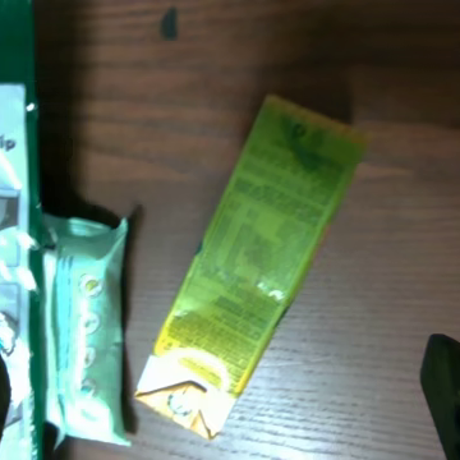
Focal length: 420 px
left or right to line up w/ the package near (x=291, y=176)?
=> right
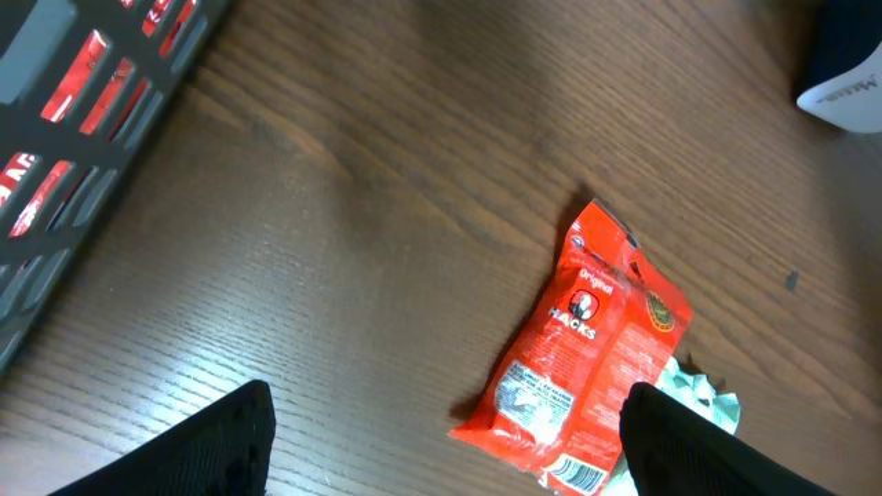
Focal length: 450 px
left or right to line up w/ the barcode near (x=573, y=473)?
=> right
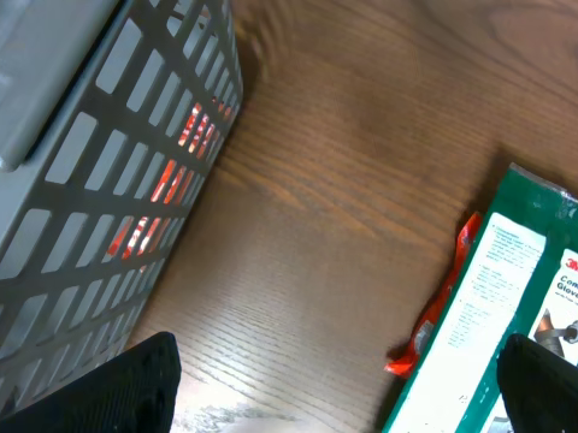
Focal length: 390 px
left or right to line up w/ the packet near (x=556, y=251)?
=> right
